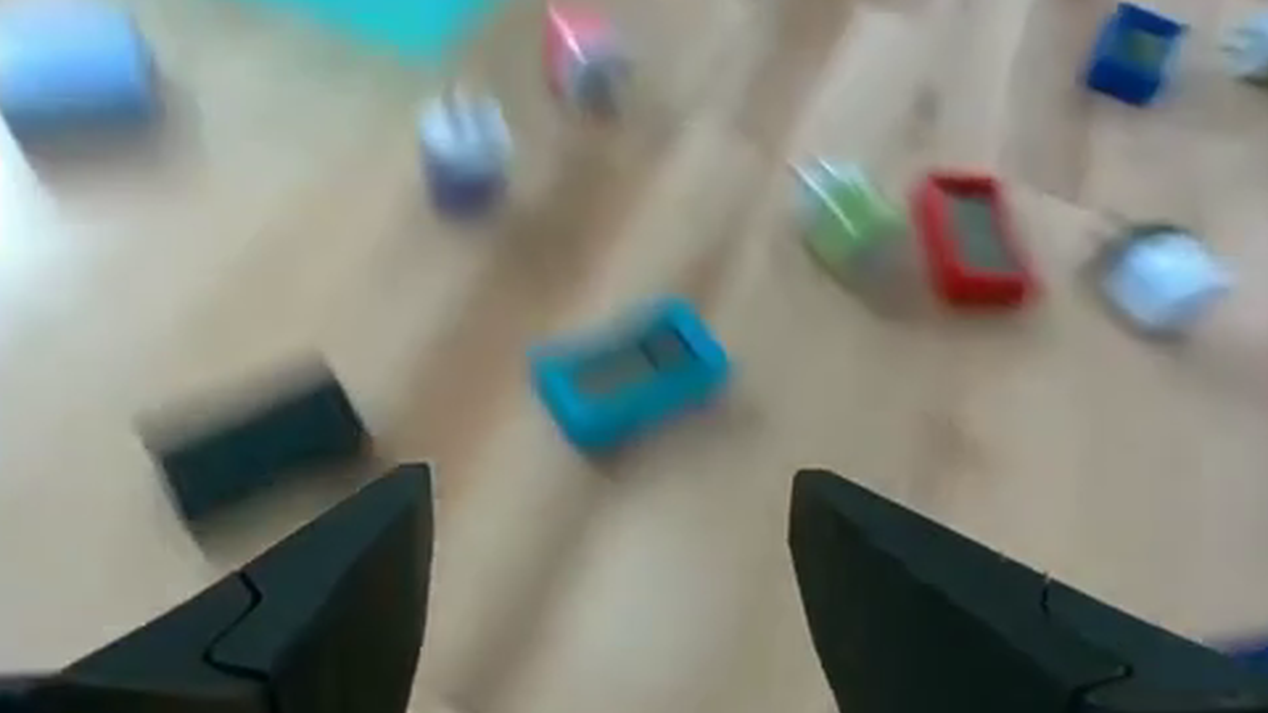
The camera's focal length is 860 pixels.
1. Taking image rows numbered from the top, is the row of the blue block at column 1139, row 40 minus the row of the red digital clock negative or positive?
negative
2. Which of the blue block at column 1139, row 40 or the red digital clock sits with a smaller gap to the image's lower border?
the red digital clock
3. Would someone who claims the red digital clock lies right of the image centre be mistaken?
no
